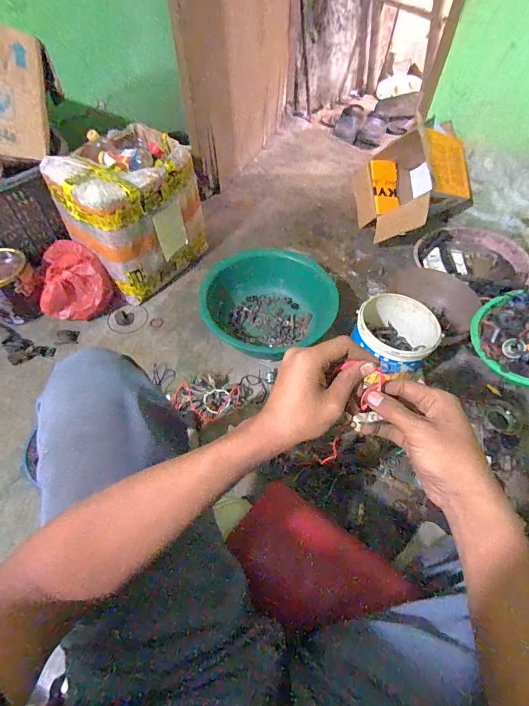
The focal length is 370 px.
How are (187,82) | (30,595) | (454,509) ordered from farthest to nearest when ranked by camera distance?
(187,82), (454,509), (30,595)

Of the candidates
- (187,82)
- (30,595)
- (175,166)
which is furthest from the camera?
(187,82)

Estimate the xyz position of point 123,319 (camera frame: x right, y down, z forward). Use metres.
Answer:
(-0.401, -0.094, 1.044)

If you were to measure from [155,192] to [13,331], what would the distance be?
20.69 inches

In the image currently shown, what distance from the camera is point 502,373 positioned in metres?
0.827

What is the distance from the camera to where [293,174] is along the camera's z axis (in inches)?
57.80

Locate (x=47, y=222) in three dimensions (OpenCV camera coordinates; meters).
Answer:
(-0.609, -0.365, 1.035)

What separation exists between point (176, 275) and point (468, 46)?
1051 millimetres

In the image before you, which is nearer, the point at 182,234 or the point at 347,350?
the point at 347,350

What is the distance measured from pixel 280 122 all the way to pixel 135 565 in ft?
5.854

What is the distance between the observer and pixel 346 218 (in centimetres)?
132.2

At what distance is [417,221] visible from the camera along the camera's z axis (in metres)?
1.097

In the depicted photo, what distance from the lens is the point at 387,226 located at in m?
1.159

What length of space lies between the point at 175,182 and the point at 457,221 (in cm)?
94.6

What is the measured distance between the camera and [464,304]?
100.4cm

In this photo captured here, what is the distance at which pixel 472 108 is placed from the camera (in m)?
1.104

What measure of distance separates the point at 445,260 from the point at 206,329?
776 millimetres

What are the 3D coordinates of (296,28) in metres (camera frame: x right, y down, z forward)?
(0.126, -1.294, 1.472)

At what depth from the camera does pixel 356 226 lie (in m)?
1.289

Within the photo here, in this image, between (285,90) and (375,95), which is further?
(375,95)

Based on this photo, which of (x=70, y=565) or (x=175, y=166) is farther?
(x=175, y=166)

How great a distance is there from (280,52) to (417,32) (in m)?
0.931

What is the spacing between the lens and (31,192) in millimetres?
955
